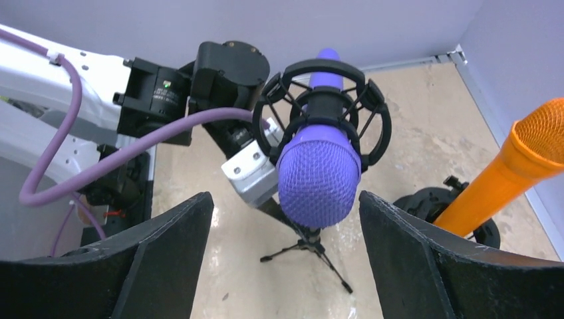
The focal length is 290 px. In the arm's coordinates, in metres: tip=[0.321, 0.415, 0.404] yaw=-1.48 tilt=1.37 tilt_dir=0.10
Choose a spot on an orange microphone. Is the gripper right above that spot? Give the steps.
Orange microphone: at (527, 162)
Going straight down, the gripper lands at: (298, 301)
Offset right in the image ≈ 0.179 m
Offset up in the image ≈ 0.055 m
Image right, in the arm's axes = (cos(yaw), sin(yaw)) = (cos(-1.48), sin(-1.48)) = (0.091, -0.996)
Image up, in the arm's axes = (-sin(yaw), cos(yaw)) = (0.996, 0.091)
Move = offset right * image right + offset up * image up = 0.179 * (0.091, -0.996) + 0.055 * (0.996, 0.091) = (0.071, -0.173) m
New position = tip + move = (0.321, 0.415) + (0.071, -0.173) = (0.392, 0.242) m
Length of the move = sqrt(0.071^2 + (-0.173)^2) = 0.187 m
Lined up (within 0.02 m)? 0.187 >= 0.02, so no
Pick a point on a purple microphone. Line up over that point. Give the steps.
Purple microphone: at (318, 165)
Going straight down, the gripper lands at: (298, 301)
Offset right in the image ≈ 0.019 m
Offset up in the image ≈ 0.021 m
Image right, in the arm's axes = (cos(yaw), sin(yaw)) = (cos(-1.48), sin(-1.48)) = (0.091, -0.996)
Image up, in the arm's axes = (-sin(yaw), cos(yaw)) = (0.996, 0.091)
Move = offset right * image right + offset up * image up = 0.019 * (0.091, -0.996) + 0.021 * (0.996, 0.091) = (0.023, -0.017) m
New position = tip + move = (0.321, 0.415) + (0.023, -0.017) = (0.344, 0.398) m
Length of the move = sqrt(0.023^2 + (-0.017)^2) = 0.029 m
Lined up before the move (within 0.02 m)? 0.029 >= 0.02, so no
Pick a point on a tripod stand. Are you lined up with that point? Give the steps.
Tripod stand: at (269, 211)
Going straight down, the gripper lands at: (298, 301)
Offset right in the image ≈ -0.026 m
Offset up in the image ≈ 0.067 m
Image right, in the arm's axes = (cos(yaw), sin(yaw)) = (cos(-1.48), sin(-1.48)) = (0.091, -0.996)
Image up, in the arm's axes = (-sin(yaw), cos(yaw)) = (0.996, 0.091)
Move = offset right * image right + offset up * image up = -0.026 * (0.091, -0.996) + 0.067 * (0.996, 0.091) = (0.064, 0.032) m
New position = tip + move = (0.321, 0.415) + (0.064, 0.032) = (0.385, 0.447) m
Length of the move = sqrt(0.064^2 + 0.032^2) = 0.072 m
Lined up (within 0.02 m)? 0.072 >= 0.02, so no
